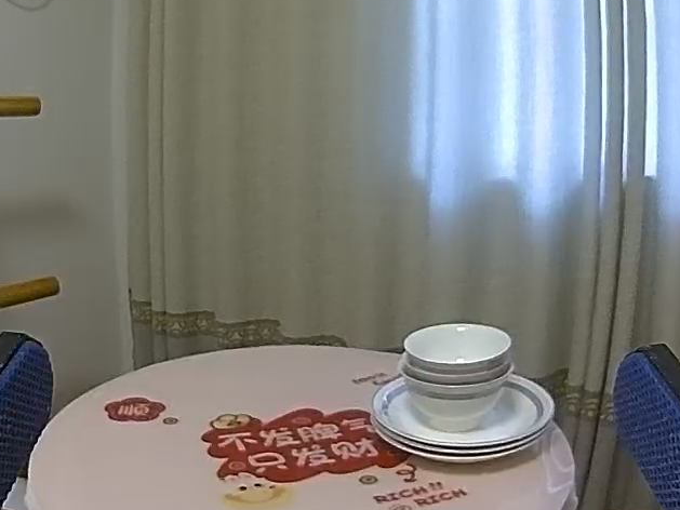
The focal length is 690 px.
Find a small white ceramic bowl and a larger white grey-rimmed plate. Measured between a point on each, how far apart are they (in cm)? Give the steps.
Small white ceramic bowl: pixel (445, 344), depth ~ 75.9 cm
Larger white grey-rimmed plate: pixel (523, 407), depth ~ 74.2 cm
Difference in the image plane ~ 12.1 cm
Depth difference = 75.9 - 74.2 = 1.7 cm
Distance = sqrt(difference in the image plane**2 + depth difference**2) = sqrt(12.1**2 + 1.7**2) = 12.2 cm
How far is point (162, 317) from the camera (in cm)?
204.9
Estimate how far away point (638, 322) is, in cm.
142.0
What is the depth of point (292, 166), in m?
1.81
